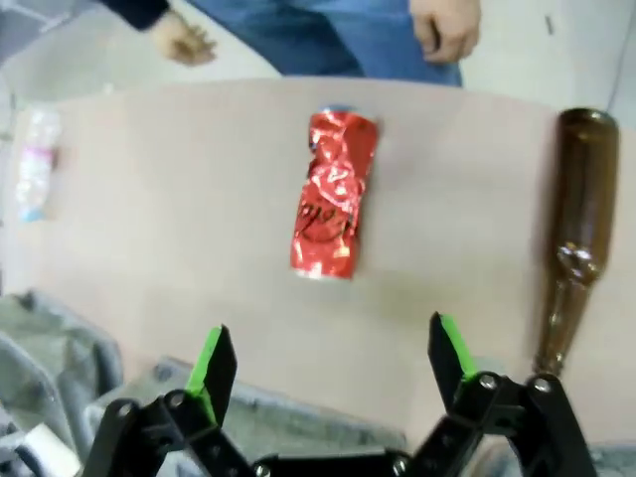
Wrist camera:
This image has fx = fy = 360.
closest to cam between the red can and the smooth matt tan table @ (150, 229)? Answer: The red can sits closer.
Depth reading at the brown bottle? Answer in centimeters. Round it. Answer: Roughly 17 cm from the viewpoint.
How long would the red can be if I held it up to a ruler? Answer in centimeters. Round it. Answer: Around 10 cm, longest side.
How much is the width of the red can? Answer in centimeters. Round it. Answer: About 4 cm, judging by the image.
